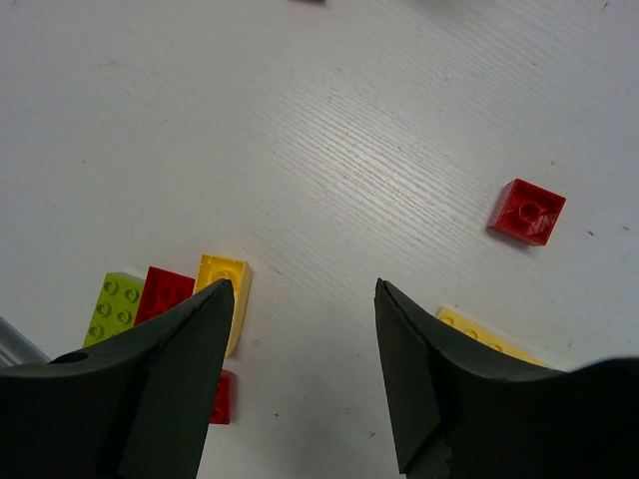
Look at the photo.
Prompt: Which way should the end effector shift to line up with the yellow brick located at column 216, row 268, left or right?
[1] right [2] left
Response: [2] left

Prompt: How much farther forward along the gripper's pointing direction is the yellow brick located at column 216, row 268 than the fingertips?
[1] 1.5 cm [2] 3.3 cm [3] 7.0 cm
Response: [3] 7.0 cm

